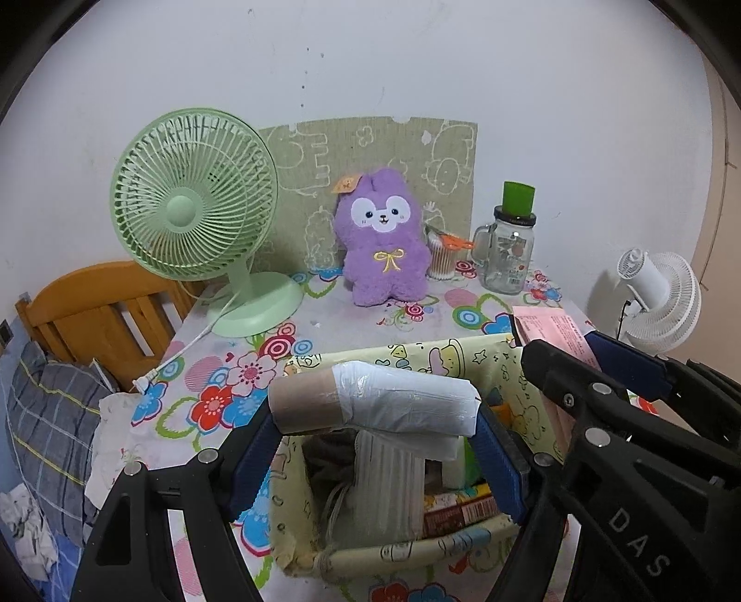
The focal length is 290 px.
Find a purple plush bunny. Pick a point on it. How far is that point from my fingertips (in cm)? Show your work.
Where the fingertips would meet: pixel (373, 398), depth ~ 13.1 cm
Purple plush bunny: pixel (382, 240), depth ~ 40.5 cm
Ahead = object depth - fingertip depth = 40.5 - 13.1 = 27.4 cm
Right of the fingertips ~ 1.3 cm
Down from the fingertips ~ -15.7 cm
Distance = sqrt(ahead**2 + right**2 + down**2) = sqrt(27.4**2 + 1.3**2 + (-15.7)**2) = 31.6 cm
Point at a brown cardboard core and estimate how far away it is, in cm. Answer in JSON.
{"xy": [371, 403], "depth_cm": 10.8}
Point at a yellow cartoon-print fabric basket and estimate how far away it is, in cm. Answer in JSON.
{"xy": [407, 555], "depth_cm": 10.5}
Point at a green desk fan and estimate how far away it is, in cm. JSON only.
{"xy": [199, 208], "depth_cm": 24.1}
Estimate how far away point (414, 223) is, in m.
0.42
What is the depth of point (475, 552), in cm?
16.7
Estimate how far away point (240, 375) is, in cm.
33.7
